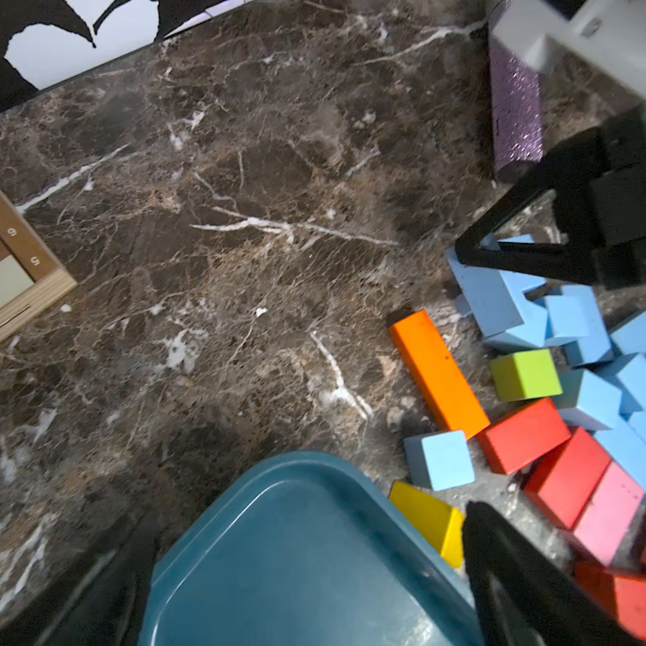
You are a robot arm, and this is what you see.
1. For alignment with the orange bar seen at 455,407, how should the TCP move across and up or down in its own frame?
Right by 10.6 centimetres / down by 8.2 centimetres
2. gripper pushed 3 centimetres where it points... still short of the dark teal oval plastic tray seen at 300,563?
Yes
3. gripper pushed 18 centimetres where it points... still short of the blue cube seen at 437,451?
No
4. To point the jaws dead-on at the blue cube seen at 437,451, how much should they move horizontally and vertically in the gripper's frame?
Right by 8.4 centimetres / down by 8.8 centimetres
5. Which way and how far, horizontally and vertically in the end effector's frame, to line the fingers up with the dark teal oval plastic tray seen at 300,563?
Left by 0.2 centimetres / down by 14.3 centimetres
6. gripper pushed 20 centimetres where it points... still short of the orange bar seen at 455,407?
No
